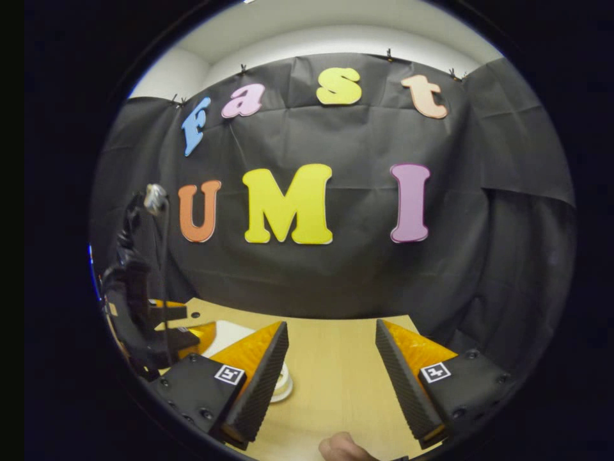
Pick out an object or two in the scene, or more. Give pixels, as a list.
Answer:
- handle (283,383)
- suitcase (232,333)

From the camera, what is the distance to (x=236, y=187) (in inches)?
32.55

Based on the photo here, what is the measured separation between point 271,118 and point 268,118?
0.012 m

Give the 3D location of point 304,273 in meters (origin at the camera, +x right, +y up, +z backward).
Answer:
(-0.009, -0.182, -0.777)

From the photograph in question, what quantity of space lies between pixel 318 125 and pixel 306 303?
801 millimetres

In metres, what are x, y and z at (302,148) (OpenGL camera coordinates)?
(-0.021, 0.350, -0.734)

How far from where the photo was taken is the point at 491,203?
2.172 ft

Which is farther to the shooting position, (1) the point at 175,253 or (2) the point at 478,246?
(1) the point at 175,253

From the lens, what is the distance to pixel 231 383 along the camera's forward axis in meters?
0.058

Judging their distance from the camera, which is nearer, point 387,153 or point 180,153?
point 387,153

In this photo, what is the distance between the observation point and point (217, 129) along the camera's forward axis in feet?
2.697

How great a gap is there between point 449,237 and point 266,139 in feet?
2.778

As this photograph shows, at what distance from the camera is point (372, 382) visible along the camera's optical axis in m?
0.436

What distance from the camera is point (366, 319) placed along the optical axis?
793 millimetres

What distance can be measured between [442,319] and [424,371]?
95.3cm

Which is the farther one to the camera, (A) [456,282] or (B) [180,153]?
(B) [180,153]

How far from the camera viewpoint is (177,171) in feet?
2.919

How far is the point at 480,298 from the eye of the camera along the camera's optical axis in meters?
0.699
